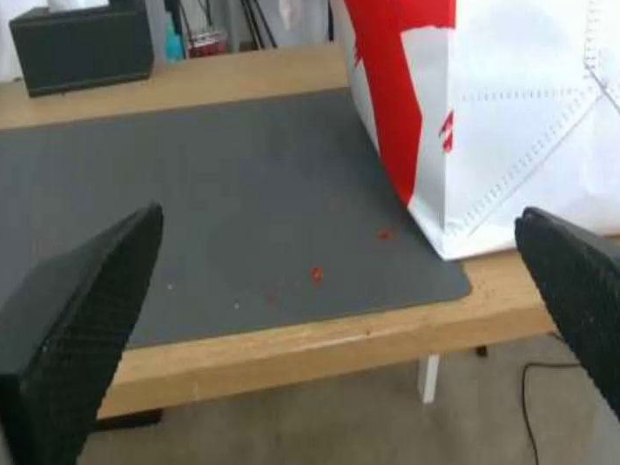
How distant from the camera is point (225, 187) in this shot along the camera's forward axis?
16.98 inches

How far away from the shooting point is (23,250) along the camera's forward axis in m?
0.359

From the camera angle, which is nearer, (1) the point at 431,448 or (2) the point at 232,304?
(2) the point at 232,304

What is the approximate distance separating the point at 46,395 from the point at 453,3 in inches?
10.84

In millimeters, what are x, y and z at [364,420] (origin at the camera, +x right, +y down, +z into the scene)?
(158, 410, 1236)

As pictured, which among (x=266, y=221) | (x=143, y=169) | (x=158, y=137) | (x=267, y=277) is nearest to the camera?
(x=267, y=277)

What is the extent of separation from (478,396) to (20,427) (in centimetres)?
140.9

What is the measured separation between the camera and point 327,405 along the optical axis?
1.273 metres

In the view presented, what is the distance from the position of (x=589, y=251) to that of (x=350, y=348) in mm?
196

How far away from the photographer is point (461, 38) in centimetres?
27.5

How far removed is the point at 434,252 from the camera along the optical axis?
33.5 cm

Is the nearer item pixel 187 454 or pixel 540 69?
pixel 540 69

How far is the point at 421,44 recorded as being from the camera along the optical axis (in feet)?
0.948

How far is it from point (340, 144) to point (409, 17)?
21.4cm

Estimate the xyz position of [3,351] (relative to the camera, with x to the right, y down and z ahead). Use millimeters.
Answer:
(-51, 15, 69)

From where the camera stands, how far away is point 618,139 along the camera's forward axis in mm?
293

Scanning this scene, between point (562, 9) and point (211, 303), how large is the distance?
0.279 metres

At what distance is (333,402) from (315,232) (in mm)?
992

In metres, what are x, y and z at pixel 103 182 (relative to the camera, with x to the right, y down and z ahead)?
(-0.224, -0.041, 0.451)

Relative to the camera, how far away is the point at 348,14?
0.338m

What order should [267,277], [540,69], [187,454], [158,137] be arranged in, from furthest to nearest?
[187,454] > [158,137] > [267,277] > [540,69]

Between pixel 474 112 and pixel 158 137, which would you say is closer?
pixel 474 112

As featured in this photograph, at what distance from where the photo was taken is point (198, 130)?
552 millimetres
